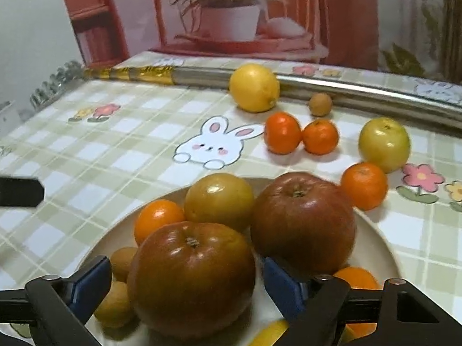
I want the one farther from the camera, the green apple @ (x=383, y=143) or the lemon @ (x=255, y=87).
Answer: The lemon.
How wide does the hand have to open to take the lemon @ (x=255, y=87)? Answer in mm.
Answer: ~58 millimetres.
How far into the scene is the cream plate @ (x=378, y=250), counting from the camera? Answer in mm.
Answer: ~172 millimetres.
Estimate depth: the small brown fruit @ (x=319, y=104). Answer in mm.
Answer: ~334 millimetres.
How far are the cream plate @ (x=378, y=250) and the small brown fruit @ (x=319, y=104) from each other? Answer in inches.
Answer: ~8.1 inches.
